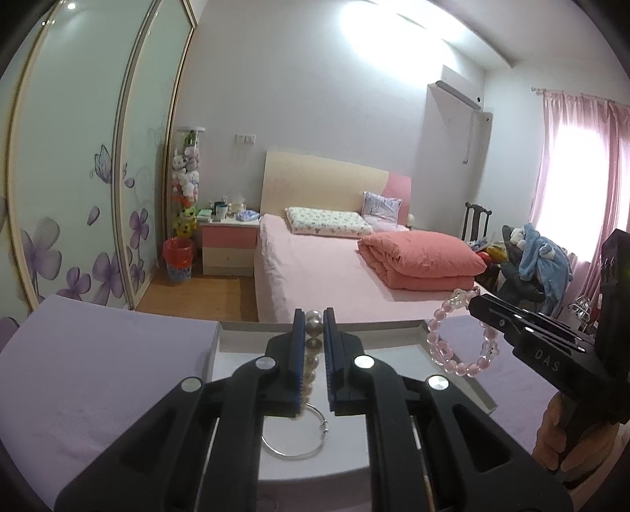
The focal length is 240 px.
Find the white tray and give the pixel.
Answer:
(453, 357)

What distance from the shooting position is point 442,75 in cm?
178.9

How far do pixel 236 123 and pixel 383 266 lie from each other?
164.1 cm

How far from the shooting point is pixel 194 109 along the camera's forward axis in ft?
5.229

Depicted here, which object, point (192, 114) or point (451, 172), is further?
point (451, 172)

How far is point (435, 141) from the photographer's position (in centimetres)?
224.6

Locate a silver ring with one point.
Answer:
(293,433)

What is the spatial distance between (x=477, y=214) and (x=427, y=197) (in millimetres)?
623

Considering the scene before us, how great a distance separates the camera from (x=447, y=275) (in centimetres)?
121.2

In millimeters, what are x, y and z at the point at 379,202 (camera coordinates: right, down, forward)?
(609, -512, 2163)

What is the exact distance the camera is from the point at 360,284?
1218 millimetres

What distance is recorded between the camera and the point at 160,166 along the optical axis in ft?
5.181

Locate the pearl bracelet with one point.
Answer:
(313,355)

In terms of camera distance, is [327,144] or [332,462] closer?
[332,462]

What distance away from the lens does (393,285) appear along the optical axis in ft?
4.009

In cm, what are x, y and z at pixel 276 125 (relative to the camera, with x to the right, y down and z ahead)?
(-32.7, -113.2, 185.1)

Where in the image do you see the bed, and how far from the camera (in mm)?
[315, 272], 1259 mm

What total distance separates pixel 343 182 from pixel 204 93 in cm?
150.6

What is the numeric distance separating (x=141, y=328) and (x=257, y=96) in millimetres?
2069

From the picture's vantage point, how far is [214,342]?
264 mm

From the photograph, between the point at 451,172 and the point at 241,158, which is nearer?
the point at 241,158
